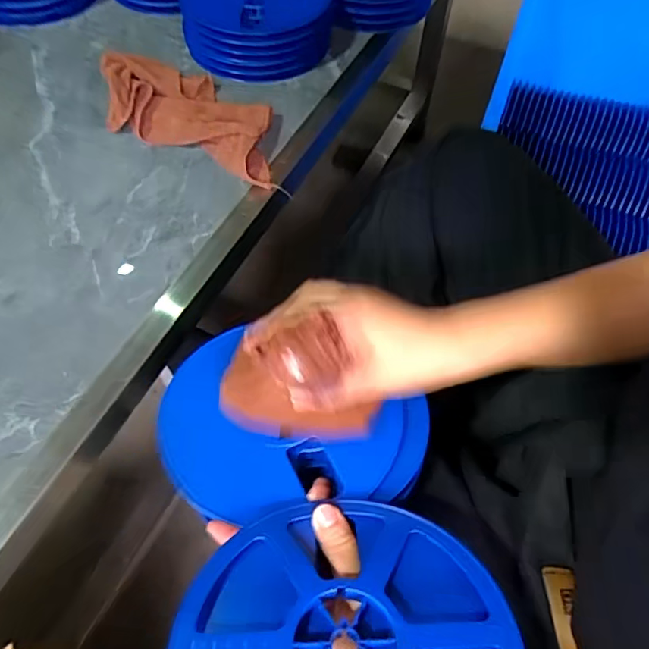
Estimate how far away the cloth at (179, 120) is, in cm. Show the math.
Edges: (102, 55), (280, 189)
Real size ≈ 23.9 cm
Size in pixels = √((280 − 102)² + (189 − 55)²) = 223 px
Focal length ≈ 520 px
Distance from the camera = focal length × real size / size in pixels = 520 × 23.9 / 223 = 55.7 cm
